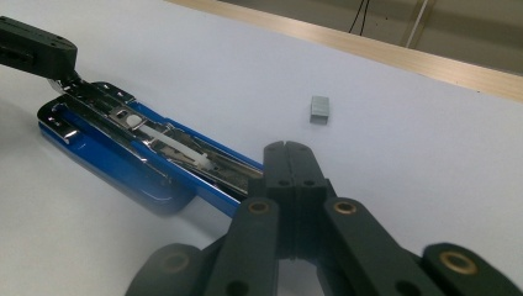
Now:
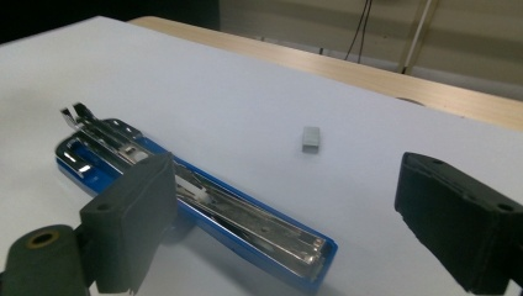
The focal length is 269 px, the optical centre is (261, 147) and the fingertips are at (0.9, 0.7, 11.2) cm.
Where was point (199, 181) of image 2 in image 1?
[199, 147]
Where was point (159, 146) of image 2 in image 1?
[154, 111]
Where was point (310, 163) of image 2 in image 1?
[319, 134]
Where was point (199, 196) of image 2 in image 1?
[199, 162]
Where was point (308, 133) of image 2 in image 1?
[317, 103]
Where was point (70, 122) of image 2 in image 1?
[55, 85]
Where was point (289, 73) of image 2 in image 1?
[293, 42]
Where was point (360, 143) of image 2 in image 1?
[372, 115]
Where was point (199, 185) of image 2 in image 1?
[199, 151]
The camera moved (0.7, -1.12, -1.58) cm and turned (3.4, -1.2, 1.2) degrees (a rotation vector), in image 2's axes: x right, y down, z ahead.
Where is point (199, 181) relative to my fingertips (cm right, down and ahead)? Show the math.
Same point in image 1: (199, 147)
Lens distortion: small
Corrected for the turn = (199, 147) rotated by (-3.4, 1.2, -1.2) degrees = (205, 164)
Parallax in y = 164 - 181 = -17 px
Pixels from centre = 164 - 147 = 17 px
Depth = (focal length * move down - pixels from centre * move ahead) / parallax = (269 * (-1.12) - 17 * (-1.58)) / (-17) = (-301.28 - (-26.86)) / (-17) = -274.42 / (-17) = 16.1 cm
Right of the camera = (x - centre x) * depth / focal length = (199 - 261) * 16.1 / 269 = -3.7 cm
Down from the camera = (y - centre y) * depth / focal length = (181 - 147) * 16.1 / 269 = 2.0 cm
From the fingertips = (right, down, depth) - fingertips = (-3.7, 2.0, 16.1) - (0.9, 0.7, 11.2) = (-4.6, 1.3, 4.9) cm
Is that point where the fingertips would close? no
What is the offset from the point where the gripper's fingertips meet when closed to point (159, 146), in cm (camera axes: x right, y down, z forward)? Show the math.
Same point in image 1: (154, 111)
Lens distortion: small
Corrected for the turn = (154, 111) rotated by (-3.4, 1.2, -1.2) degrees = (161, 130)
Parallax in y = 130 - 146 = -16 px
Pixels from centre = 130 - 147 = -17 px
Depth = (focal length * move down - pixels from centre * move ahead) / parallax = (269 * (-1.12) - (-17) * (-1.58)) / (-16) = (-301.28 - 26.86) / (-16) = -328.14 / (-16) = 20.5 cm
Right of the camera = (x - centre x) * depth / focal length = (159 - 261) * 20.5 / 269 = -7.8 cm
Down from the camera = (y - centre y) * depth / focal length = (146 - 147) * 20.5 / 269 = -0.1 cm
From the fingertips = (right, down, depth) - fingertips = (-7.8, -0.1, 20.5) - (0.9, 0.7, 11.2) = (-8.7, -0.8, 9.3) cm
Is that point where the fingertips would close? no
